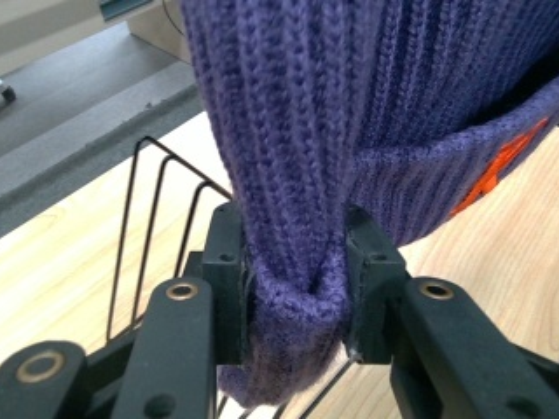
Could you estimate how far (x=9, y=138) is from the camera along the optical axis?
1370 mm

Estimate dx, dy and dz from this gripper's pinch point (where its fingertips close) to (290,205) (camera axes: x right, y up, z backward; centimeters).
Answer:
(0.2, 0.8, 3.7)

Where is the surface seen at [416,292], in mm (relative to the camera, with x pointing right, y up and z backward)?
(25, -15, -72)

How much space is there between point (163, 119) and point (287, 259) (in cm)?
147.8

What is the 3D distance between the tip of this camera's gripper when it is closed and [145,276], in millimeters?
288

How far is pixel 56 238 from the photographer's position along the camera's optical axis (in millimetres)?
390

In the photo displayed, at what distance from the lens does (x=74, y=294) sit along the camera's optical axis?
1.149ft

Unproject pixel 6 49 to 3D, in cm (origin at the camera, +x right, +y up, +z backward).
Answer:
(-82.5, 48.3, -107.2)

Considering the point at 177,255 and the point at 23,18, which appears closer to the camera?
the point at 177,255

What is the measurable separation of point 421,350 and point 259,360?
0.04 metres

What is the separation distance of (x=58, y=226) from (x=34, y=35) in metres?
1.04

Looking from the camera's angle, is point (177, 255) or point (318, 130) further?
point (177, 255)

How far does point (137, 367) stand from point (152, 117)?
1.53m

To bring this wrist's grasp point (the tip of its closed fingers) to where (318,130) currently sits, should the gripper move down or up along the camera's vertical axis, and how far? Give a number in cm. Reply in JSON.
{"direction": "up", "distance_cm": 2.2}

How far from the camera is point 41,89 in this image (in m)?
1.57

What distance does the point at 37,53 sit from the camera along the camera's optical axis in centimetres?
114.5

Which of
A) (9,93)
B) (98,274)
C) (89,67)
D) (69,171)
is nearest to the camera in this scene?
(98,274)

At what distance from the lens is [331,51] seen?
0.209 feet

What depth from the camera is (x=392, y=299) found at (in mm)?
78

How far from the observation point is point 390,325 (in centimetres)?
7.8

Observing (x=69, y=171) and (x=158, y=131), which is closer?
(x=69, y=171)

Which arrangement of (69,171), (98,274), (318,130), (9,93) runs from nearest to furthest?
(318,130), (98,274), (69,171), (9,93)

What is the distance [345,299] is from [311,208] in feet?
0.07

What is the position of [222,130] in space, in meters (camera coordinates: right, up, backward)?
(-0.011, 0.015, -0.071)

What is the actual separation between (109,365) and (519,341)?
362 millimetres

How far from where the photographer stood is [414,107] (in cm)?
11.2

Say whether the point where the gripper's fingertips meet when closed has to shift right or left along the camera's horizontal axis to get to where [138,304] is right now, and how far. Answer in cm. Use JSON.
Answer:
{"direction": "left", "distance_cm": 13.2}
